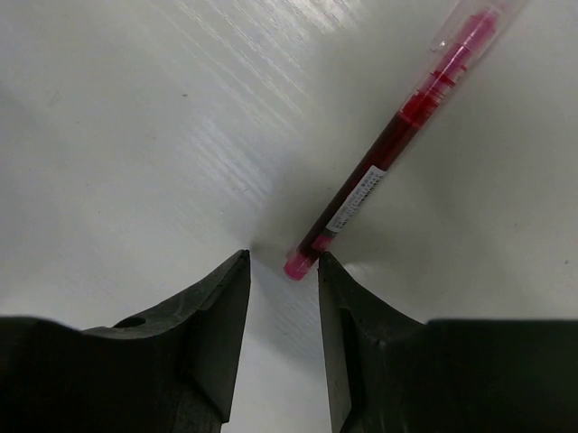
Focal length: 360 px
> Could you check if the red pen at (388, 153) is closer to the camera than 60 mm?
No.
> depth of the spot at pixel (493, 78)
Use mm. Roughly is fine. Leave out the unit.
111
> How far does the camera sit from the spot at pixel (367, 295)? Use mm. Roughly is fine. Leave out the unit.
95
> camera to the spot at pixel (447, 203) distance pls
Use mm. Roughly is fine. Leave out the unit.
130
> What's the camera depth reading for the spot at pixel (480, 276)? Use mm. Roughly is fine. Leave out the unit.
139
